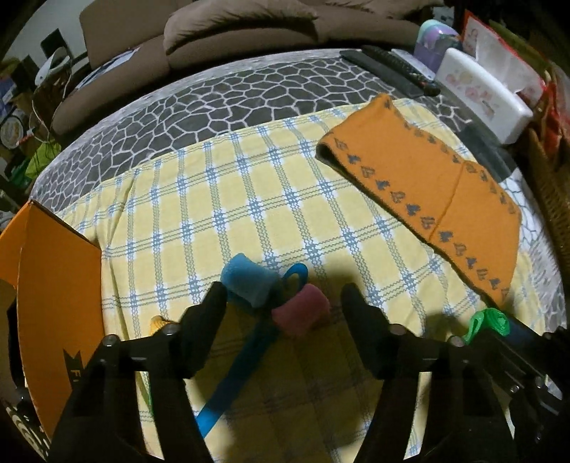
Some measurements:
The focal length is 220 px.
What's the physical length of the pink roll at pixel column 301, row 310? A rough figure will do. Answer: 3 cm
Please compare the blue roll at pixel column 245, row 281 and the woven yellow checked cloth at pixel column 249, row 199 and say which is nearer to the camera. Answer: the blue roll
What's the distance from my viewpoint to the pink roll at pixel column 301, row 310? A rough figure will do. Answer: 12 cm
